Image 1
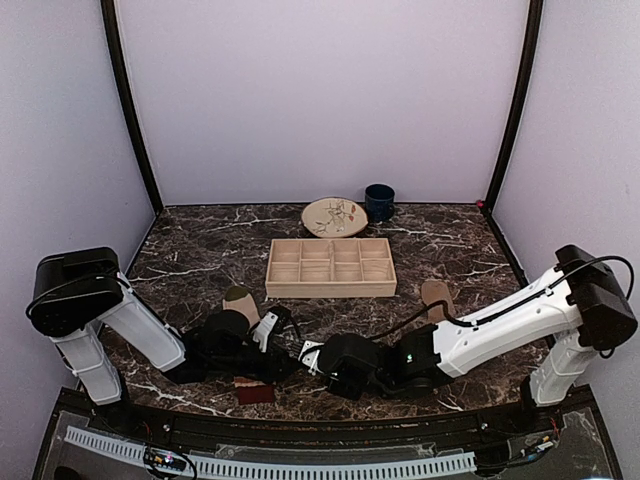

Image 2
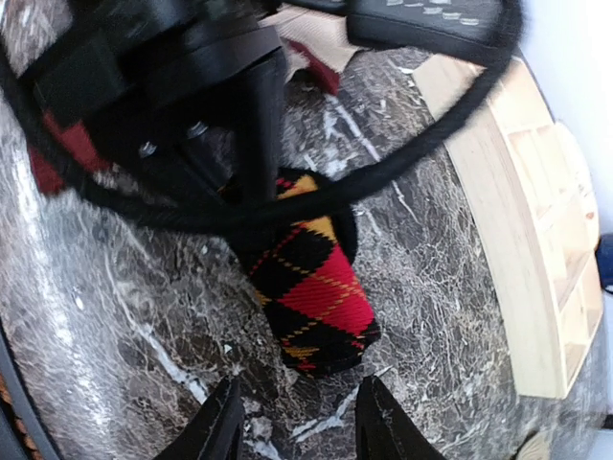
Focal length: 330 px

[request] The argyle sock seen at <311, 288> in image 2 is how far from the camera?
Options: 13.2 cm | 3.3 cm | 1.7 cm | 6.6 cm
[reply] 13.2 cm
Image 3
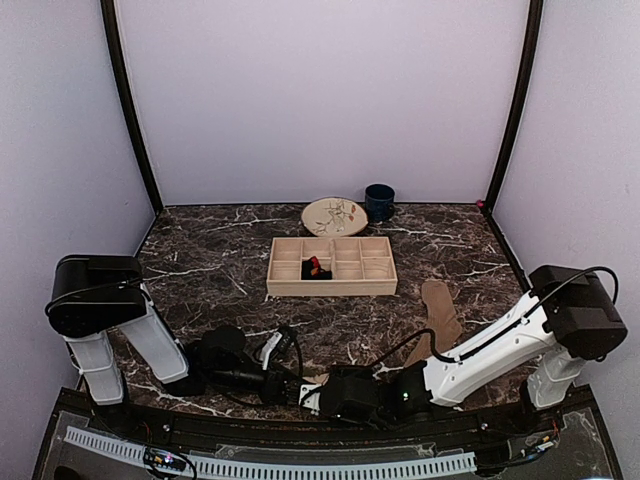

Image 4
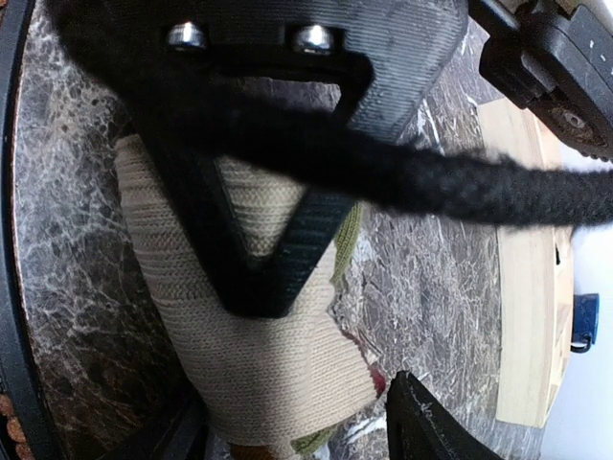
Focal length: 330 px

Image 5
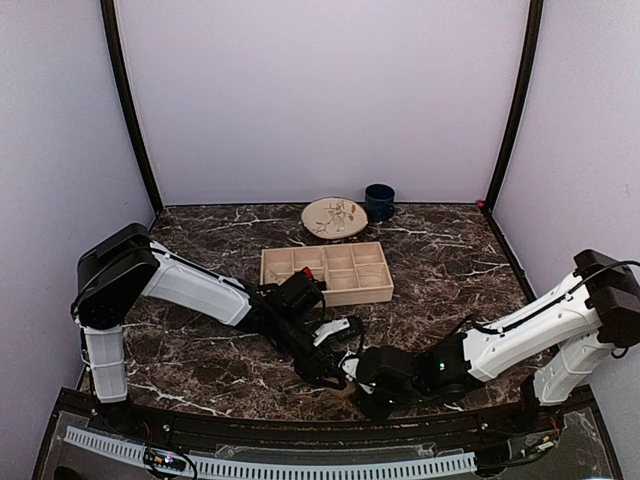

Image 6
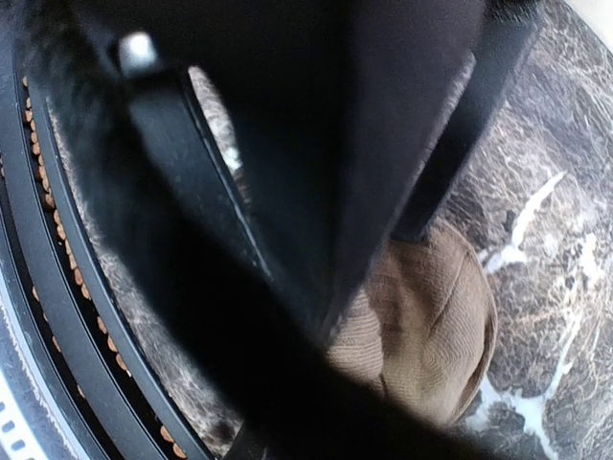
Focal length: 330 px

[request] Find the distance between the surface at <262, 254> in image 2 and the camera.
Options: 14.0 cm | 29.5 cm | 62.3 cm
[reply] 14.0 cm
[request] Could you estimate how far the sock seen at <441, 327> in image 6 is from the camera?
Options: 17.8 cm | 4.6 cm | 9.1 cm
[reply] 9.1 cm
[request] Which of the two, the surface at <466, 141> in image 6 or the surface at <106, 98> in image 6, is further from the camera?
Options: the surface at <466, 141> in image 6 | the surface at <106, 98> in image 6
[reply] the surface at <106, 98> in image 6
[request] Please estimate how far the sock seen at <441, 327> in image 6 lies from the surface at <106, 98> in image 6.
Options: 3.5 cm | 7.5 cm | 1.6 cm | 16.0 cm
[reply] 16.0 cm
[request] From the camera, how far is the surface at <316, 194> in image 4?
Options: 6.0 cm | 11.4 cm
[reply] 6.0 cm
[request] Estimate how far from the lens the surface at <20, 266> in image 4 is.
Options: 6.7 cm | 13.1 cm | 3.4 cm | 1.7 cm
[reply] 6.7 cm
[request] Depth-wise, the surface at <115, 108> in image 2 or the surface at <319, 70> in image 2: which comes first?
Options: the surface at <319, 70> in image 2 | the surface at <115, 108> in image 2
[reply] the surface at <115, 108> in image 2
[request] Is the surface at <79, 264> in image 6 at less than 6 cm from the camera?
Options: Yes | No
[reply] No
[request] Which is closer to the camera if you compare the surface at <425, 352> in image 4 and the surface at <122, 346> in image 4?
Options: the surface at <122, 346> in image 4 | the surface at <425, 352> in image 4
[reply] the surface at <122, 346> in image 4
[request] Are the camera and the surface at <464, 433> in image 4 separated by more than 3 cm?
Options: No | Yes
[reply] Yes
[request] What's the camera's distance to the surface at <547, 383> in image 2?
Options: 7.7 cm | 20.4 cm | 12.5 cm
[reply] 20.4 cm
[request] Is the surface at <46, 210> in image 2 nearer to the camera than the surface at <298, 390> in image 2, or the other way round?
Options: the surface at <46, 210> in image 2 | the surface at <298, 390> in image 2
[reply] the surface at <46, 210> in image 2
